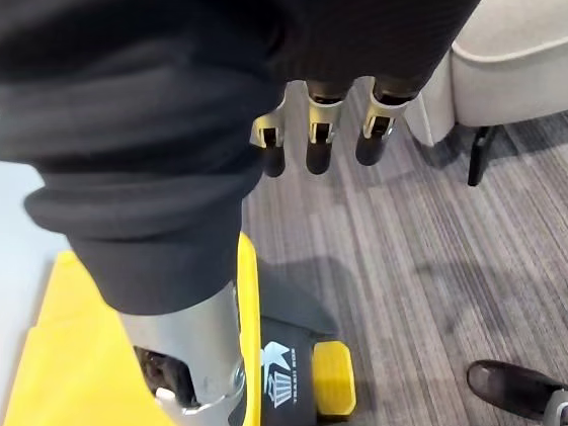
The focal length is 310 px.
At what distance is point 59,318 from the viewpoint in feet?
1.203

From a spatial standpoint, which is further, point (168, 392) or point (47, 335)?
point (47, 335)

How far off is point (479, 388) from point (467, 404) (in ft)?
0.126

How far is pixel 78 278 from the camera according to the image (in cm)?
38.5

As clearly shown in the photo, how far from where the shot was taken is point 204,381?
0.261 feet

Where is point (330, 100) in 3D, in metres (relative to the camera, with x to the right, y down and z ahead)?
(0.020, -0.047, 0.131)

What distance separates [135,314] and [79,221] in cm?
2.2

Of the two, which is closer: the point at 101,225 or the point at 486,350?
the point at 101,225

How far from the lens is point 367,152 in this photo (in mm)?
167

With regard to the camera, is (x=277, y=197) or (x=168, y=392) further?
(x=277, y=197)

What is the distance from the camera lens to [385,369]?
0.557 m

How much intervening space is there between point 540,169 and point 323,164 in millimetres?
620

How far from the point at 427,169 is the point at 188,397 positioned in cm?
71.7

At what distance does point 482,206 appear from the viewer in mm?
610

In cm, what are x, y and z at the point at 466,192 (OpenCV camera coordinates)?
(37.3, -4.1, 63.6)

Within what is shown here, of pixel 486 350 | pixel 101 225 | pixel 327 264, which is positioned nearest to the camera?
pixel 101 225

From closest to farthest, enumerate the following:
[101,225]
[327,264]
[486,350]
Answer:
1. [101,225]
2. [486,350]
3. [327,264]

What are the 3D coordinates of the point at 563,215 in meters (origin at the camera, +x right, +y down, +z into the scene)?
(0.493, 0.004, 0.546)

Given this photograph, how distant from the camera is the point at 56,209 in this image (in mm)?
47

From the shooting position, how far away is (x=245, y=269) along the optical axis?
293 mm

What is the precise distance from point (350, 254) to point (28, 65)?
68.0cm

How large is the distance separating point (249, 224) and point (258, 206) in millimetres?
56

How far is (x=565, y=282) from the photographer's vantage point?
504mm
